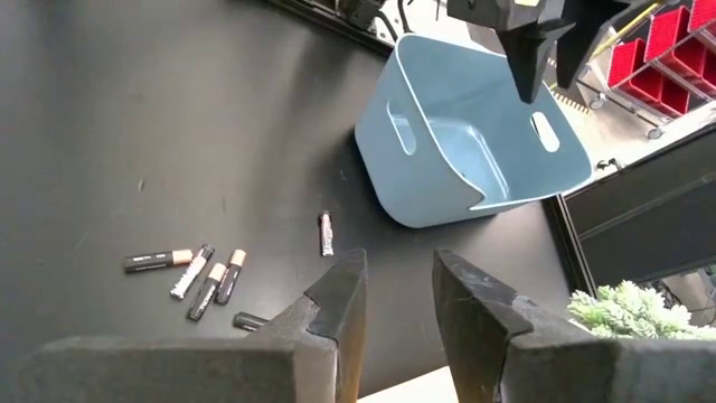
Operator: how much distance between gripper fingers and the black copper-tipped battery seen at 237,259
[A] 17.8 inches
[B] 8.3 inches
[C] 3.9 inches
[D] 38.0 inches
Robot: [B] 8.3 inches
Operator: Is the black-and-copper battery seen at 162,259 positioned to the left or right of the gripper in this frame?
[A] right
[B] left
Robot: [B] left
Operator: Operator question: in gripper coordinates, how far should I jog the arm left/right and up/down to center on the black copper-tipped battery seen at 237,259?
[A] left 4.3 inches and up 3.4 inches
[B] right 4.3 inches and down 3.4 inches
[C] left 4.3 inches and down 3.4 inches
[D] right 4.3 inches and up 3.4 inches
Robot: [C] left 4.3 inches and down 3.4 inches
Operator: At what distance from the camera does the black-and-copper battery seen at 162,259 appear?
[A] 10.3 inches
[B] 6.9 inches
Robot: [A] 10.3 inches
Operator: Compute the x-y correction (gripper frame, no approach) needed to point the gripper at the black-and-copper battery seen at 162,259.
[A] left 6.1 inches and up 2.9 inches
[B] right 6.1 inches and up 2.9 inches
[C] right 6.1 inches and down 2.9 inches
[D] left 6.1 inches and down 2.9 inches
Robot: [D] left 6.1 inches and down 2.9 inches
